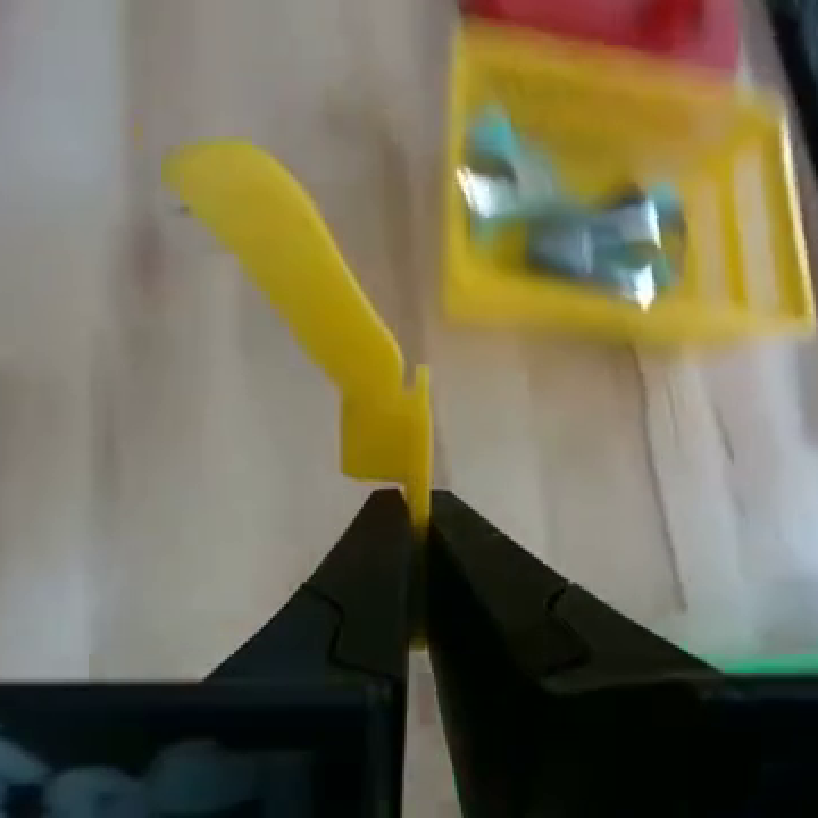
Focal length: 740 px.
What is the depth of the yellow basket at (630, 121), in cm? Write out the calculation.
Physical size ≈ 11.8 cm
Edges: (616, 337), (649, 59)
Size in the image = √((649 - 616)² + (337 - 59)²) = 280 px
Depth = focal length × physical size / size in the image = 740 × 11.8 / 280 = 31.2 cm
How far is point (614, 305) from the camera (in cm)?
29.6
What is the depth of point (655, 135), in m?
0.341
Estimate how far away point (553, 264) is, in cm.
32.1
